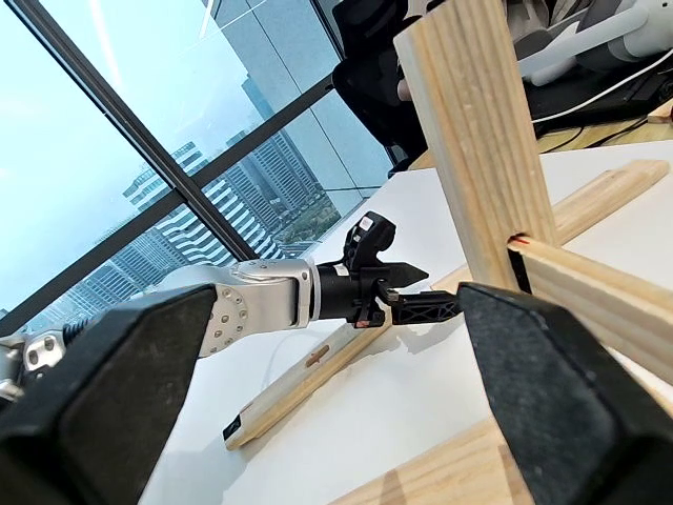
depth to the short crossbar located at [599, 296]: 11cm
depth of pixel [486, 449]: 19cm
relative depth pixel [409, 176] wrt pixel [493, 187]: 51cm
